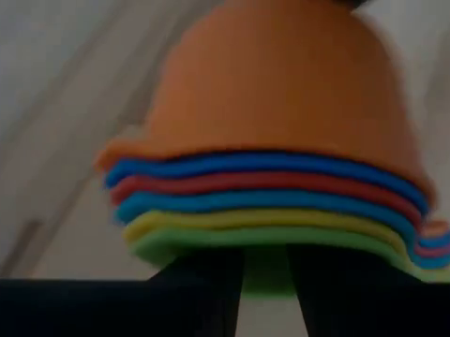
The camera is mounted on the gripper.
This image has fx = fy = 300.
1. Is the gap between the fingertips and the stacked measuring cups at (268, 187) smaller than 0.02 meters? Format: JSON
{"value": false}
